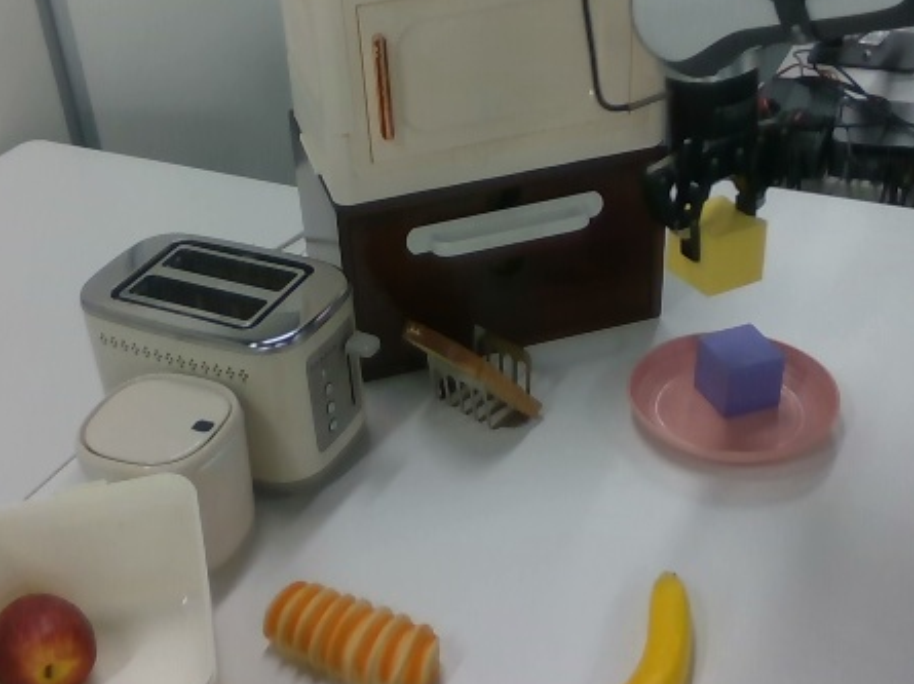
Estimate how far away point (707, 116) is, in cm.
102.0
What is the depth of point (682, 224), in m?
1.089
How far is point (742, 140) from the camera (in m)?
1.068
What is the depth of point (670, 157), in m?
1.059
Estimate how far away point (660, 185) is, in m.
1.052
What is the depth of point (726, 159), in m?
1.069
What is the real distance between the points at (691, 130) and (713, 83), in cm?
4.2
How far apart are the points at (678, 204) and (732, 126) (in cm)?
9.7
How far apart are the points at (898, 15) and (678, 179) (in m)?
0.365
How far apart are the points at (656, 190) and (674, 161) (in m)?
0.029
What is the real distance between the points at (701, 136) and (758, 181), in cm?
9.7
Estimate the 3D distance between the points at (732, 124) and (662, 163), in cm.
6.6
